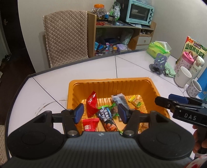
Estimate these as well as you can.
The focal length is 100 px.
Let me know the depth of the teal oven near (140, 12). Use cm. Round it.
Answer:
It's 91 centimeters away.
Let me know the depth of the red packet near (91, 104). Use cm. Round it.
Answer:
It's 26 centimeters away.
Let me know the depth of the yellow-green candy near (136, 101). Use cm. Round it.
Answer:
It's 31 centimeters away.
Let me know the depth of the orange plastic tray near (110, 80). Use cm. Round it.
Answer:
It's 29 centimeters away.
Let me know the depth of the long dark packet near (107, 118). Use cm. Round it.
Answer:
It's 25 centimeters away.
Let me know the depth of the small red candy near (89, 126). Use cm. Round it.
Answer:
It's 23 centimeters away.
